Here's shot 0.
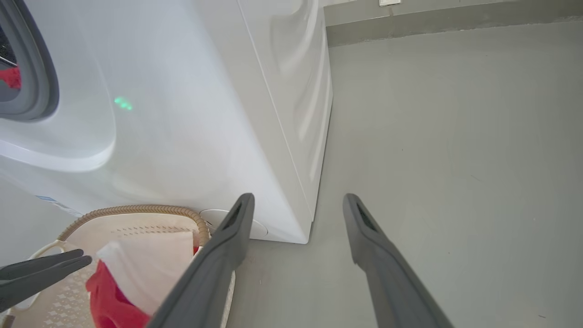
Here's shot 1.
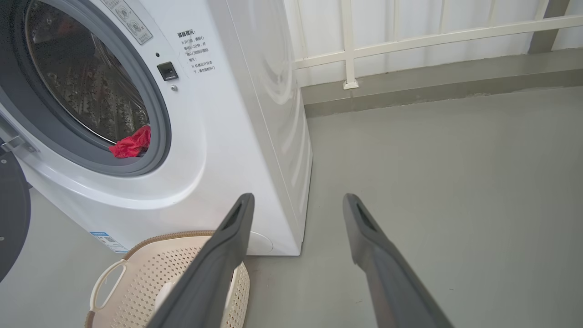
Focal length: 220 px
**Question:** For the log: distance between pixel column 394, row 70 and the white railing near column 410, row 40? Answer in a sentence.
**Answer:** From pixel column 394, row 70 to the white railing near column 410, row 40 it is 149 millimeters.

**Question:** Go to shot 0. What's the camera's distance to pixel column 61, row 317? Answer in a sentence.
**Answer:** Pixel column 61, row 317 appears at a camera distance of 308 millimeters.

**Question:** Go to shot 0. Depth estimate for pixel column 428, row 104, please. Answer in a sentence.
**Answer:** Along the camera's viewing axis, pixel column 428, row 104 is 473 millimeters out.

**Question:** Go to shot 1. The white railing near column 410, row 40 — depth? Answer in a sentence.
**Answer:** The z-distance from the camera to the white railing near column 410, row 40 is 888 millimeters.

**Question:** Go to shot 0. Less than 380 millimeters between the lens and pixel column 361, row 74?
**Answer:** nope

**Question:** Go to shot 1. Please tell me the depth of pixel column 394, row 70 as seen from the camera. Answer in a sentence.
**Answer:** From where the picture was taken, pixel column 394, row 70 is about 1021 millimeters away.

